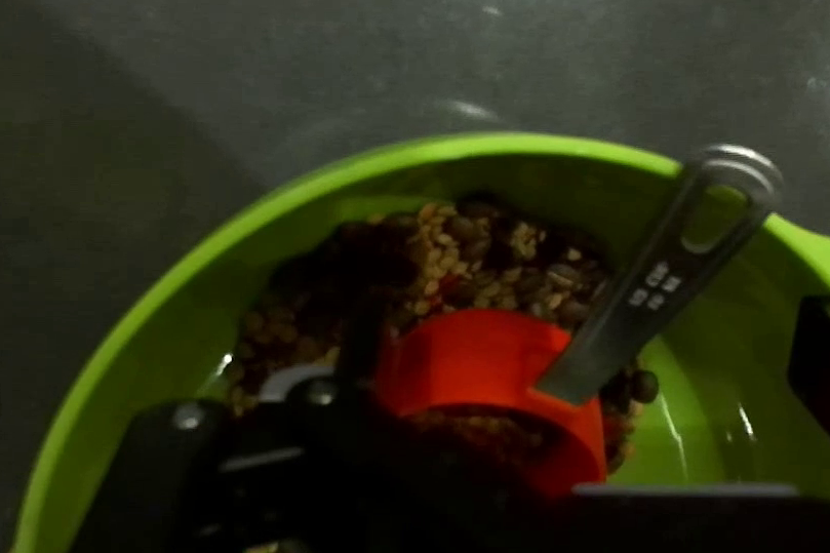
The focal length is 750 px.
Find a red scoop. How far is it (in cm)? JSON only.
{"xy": [471, 359], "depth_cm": 19.2}
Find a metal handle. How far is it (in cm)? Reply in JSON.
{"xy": [676, 265], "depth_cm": 14.9}
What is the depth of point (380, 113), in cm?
22.0
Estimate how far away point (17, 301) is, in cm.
21.6
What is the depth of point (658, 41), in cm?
22.8
